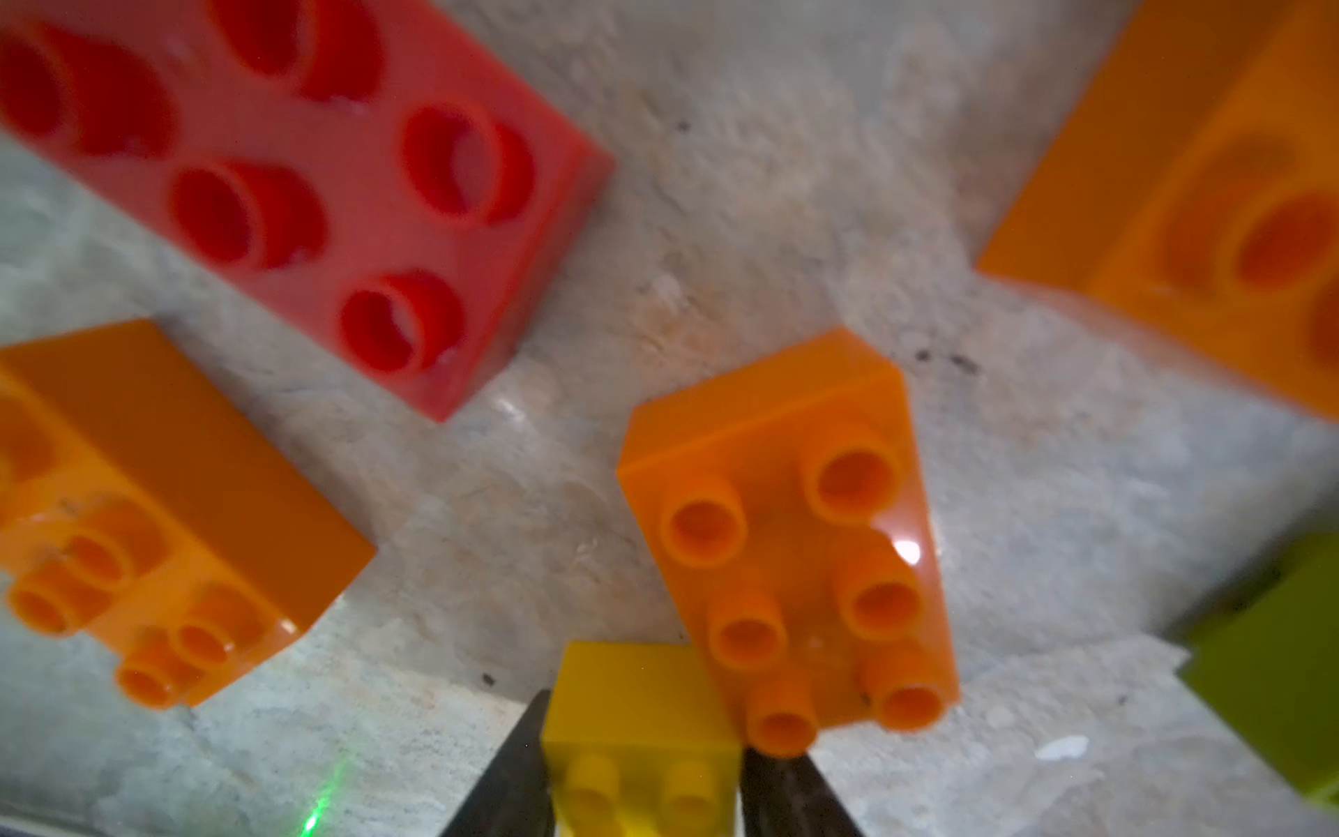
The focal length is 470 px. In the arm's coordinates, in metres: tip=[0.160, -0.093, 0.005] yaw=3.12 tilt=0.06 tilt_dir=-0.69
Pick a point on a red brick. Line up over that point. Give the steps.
Red brick: pixel (305, 181)
Going straight down, the gripper lands at: (651, 703)
Error right in the image ~ -0.031 m
Error up in the image ~ 0.088 m
Image right, in the arm's axes = (cos(yaw), sin(yaw)) = (cos(3.12), sin(3.12)) = (-1.000, 0.022)
Image up, in the arm's axes = (-sin(yaw), cos(yaw)) = (-0.022, -1.000)
Move = error right * image right + error up * image up = -0.031 * (-1.000, 0.022) + 0.088 * (-0.022, -1.000) = (0.029, -0.089) m
New position = tip + move = (0.160, -0.093) + (0.029, -0.089) = (0.189, -0.182) m
Length of the move = sqrt(0.029**2 + (-0.089)**2) = 0.094 m
Lined up before moving (within 0.02 m)? 0.094 >= 0.02, so no
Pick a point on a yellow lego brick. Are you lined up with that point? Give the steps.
Yellow lego brick: pixel (639, 725)
Going straight down, the gripper lands at: (651, 703)
Error right in the image ~ -0.001 m
Error up in the image ~ 0.018 m (measured parallel to the ground, though from here the point appears below the landing spot)
Image right, in the arm's axes = (cos(yaw), sin(yaw)) = (cos(3.12), sin(3.12)) = (-1.000, 0.022)
Image up, in the arm's axes = (-sin(yaw), cos(yaw)) = (-0.022, -1.000)
Move = error right * image right + error up * image up = -0.001 * (-1.000, 0.022) + 0.018 * (-0.022, -1.000) = (0.001, -0.018) m
New position = tip + move = (0.160, -0.093) + (0.001, -0.018) = (0.161, -0.111) m
Length of the move = sqrt(0.001**2 + (-0.018)**2) = 0.018 m
Lined up (within 0.02 m)? 0.018 < 0.02, so yes
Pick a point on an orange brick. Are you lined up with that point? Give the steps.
Orange brick: pixel (791, 537)
Going straight down, the gripper lands at: (651, 703)
Error right in the image ~ 0.017 m
Error up in the image ~ 0.054 m
Image right, in the arm's axes = (cos(yaw), sin(yaw)) = (cos(3.12), sin(3.12)) = (-1.000, 0.022)
Image up, in the arm's axes = (-sin(yaw), cos(yaw)) = (-0.022, -1.000)
Move = error right * image right + error up * image up = 0.017 * (-1.000, 0.022) + 0.054 * (-0.022, -1.000) = (-0.018, -0.054) m
New position = tip + move = (0.160, -0.093) + (-0.018, -0.054) = (0.142, -0.147) m
Length of the move = sqrt((-0.018)**2 + (-0.054)**2) = 0.057 m
Lined up (within 0.02 m)? 0.057 >= 0.02, so no
